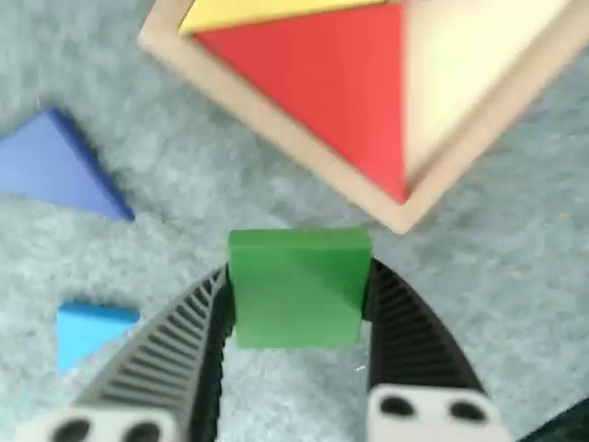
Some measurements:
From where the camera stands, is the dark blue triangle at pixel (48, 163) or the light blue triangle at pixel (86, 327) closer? The dark blue triangle.
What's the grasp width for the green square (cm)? 3.8 cm.
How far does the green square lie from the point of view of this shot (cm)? 11.9 cm.
